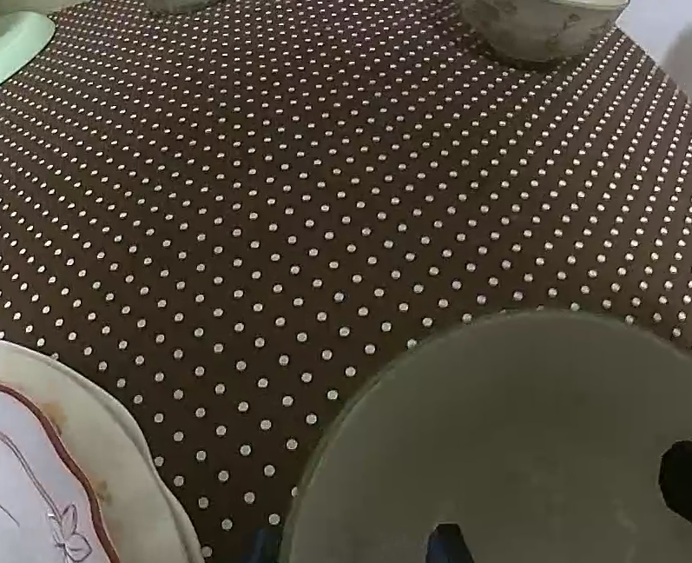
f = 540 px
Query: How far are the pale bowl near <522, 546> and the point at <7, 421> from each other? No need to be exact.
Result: In the real scene, the pale bowl near <522, 546> and the point at <7, 421> are separated by 15cm, point to point.
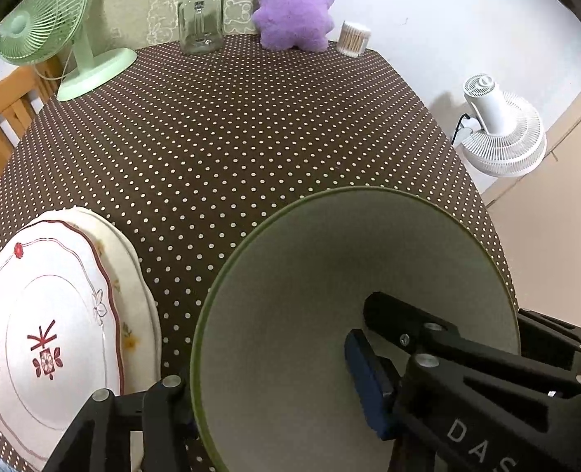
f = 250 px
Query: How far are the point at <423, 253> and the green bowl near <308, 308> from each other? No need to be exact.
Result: In the real scene, the point at <423, 253> and the green bowl near <308, 308> are separated by 6cm, point to point.
